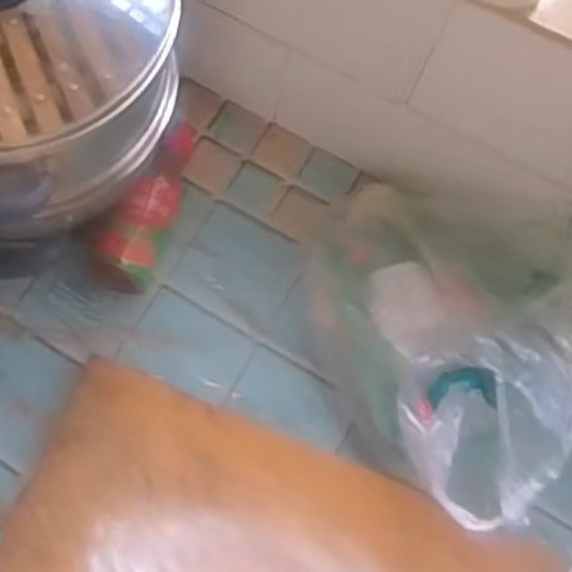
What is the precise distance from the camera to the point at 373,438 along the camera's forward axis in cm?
73.5

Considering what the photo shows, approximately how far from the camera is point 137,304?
766 mm

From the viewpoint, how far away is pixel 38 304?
2.475 ft

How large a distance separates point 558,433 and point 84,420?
1.165 feet

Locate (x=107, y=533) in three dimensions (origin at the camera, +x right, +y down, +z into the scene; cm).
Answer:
(-13.8, 18.8, 67.4)

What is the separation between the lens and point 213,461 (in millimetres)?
709

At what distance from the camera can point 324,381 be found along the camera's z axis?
2.464 ft

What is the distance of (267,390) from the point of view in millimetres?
755

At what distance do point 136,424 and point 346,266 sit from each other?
217 mm

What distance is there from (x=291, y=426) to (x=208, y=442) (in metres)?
0.08

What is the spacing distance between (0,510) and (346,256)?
13.82 inches

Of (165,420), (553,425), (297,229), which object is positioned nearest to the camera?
(553,425)

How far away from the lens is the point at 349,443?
0.74 m

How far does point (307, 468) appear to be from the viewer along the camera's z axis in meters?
0.72

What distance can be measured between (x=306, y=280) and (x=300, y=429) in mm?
124

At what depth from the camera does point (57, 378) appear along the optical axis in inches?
29.11

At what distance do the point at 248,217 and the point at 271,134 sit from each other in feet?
0.29

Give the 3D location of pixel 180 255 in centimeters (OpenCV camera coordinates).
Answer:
(-9.8, -2.9, 78.5)

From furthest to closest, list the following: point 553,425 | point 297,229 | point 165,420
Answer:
1. point 297,229
2. point 165,420
3. point 553,425

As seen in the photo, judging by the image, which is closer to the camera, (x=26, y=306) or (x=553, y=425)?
(x=553, y=425)

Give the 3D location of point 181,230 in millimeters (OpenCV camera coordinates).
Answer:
(-98, -52, 792)
